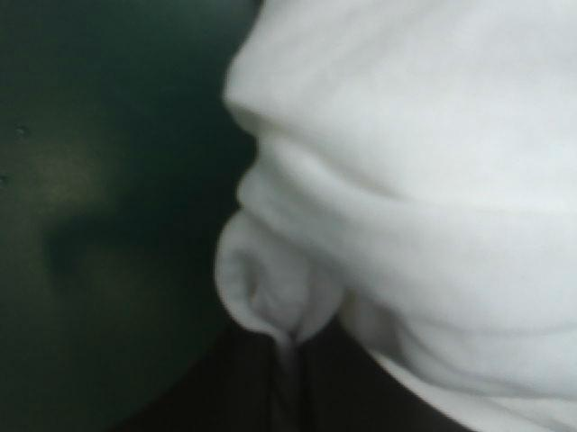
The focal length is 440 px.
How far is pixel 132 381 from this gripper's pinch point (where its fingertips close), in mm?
47

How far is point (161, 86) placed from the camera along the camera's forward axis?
10.0cm

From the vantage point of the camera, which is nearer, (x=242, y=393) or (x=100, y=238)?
(x=242, y=393)

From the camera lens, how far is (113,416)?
125mm

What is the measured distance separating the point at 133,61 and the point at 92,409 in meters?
0.094

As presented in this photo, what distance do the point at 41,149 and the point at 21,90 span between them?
0.013 meters

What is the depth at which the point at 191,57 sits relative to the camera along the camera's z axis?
3.87 inches

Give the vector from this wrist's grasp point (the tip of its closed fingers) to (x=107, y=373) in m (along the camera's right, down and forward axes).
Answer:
(-0.049, 0.017, 0.001)

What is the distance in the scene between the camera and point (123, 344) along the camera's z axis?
0.390 ft

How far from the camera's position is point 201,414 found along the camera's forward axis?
62 millimetres

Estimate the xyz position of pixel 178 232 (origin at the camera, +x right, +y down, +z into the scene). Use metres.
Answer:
(-0.027, 0.010, 0.111)

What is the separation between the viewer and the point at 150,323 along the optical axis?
0.118m

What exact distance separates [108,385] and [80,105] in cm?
7.5

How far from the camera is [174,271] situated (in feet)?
0.374

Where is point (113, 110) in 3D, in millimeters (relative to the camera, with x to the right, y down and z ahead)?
(-38, -19, 100)

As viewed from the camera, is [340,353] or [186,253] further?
[186,253]

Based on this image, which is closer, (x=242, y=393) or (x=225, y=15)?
(x=242, y=393)

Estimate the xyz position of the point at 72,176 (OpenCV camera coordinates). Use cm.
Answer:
(-4.9, -0.4, 10.4)

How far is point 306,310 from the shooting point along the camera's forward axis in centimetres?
9.6

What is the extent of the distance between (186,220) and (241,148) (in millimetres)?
23

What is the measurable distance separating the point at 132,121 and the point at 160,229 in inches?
1.06

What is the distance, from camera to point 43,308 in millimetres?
113

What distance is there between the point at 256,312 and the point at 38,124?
63 mm
